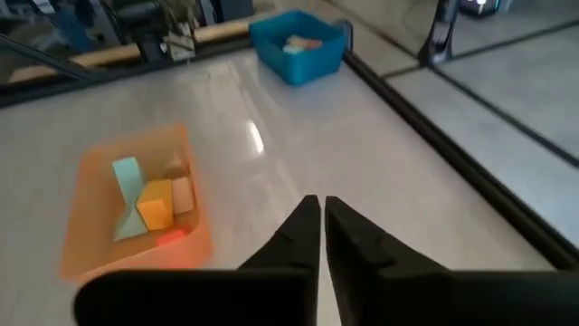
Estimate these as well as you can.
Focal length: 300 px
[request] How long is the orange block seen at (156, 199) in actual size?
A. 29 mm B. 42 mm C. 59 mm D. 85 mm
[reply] C
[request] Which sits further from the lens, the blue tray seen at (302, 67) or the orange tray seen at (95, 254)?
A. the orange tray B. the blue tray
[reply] B
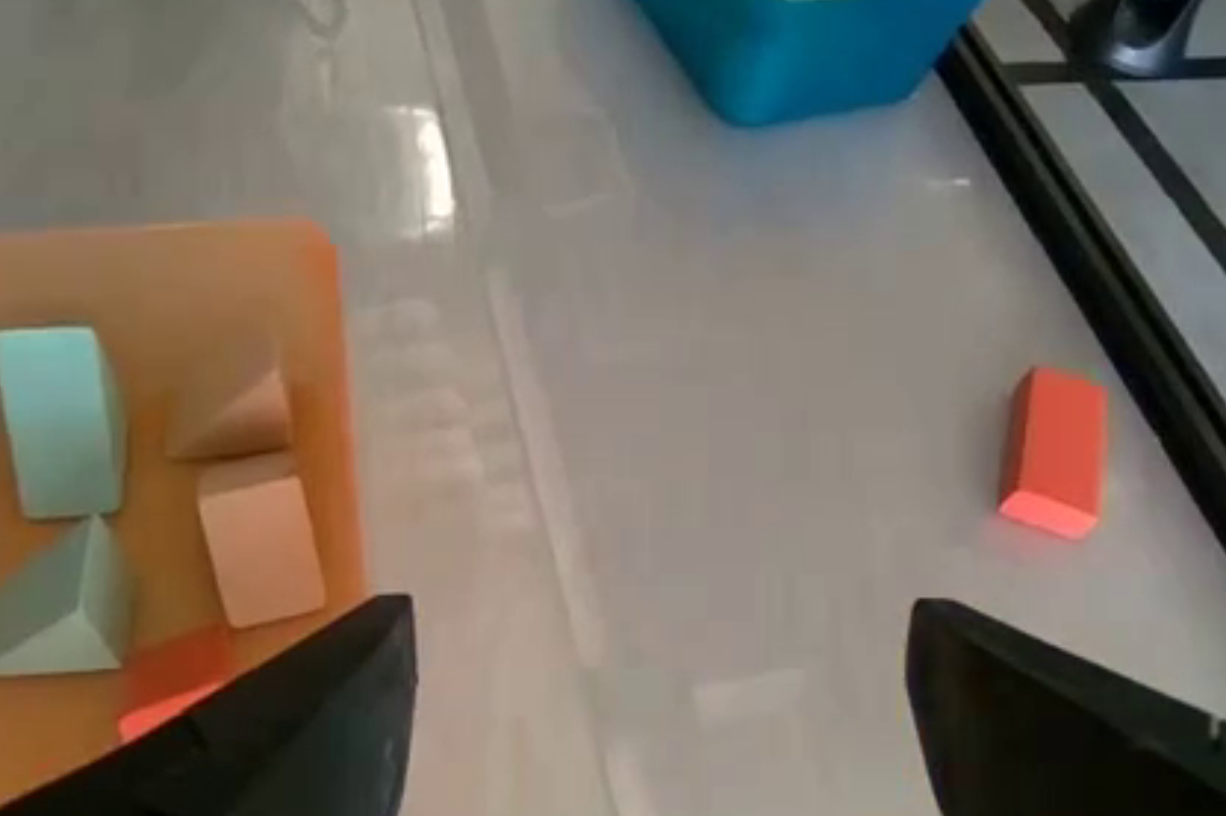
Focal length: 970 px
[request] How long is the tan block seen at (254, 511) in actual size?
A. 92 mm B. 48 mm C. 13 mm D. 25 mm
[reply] B
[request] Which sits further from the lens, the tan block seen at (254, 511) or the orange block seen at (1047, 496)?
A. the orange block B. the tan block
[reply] A
